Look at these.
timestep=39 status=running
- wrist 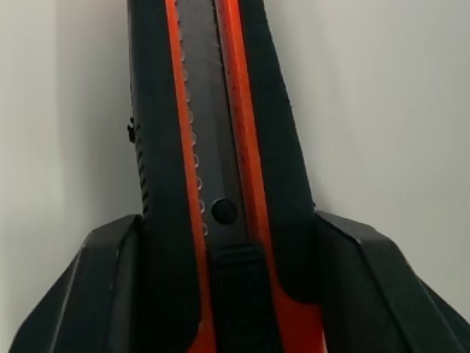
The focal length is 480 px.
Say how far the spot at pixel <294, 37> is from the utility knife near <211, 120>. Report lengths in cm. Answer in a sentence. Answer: My estimate is 2.9 cm.
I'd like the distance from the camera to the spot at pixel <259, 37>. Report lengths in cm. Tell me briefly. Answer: 10.3 cm.
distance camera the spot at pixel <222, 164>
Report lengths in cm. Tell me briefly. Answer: Roughly 9.6 cm.
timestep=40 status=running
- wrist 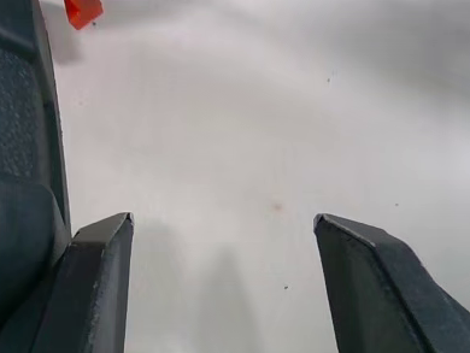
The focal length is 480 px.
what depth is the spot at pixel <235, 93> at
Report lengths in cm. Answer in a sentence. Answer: The depth is 17.4 cm.
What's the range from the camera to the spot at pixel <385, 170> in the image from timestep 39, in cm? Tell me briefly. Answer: Roughly 10.5 cm.
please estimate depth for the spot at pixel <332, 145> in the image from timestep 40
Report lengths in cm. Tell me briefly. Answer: 17.2 cm from the camera.
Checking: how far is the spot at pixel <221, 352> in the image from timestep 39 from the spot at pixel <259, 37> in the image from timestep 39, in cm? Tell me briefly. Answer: approx 6.4 cm
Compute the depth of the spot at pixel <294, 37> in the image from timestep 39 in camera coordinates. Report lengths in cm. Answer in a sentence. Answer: I'd say 11.0 cm.
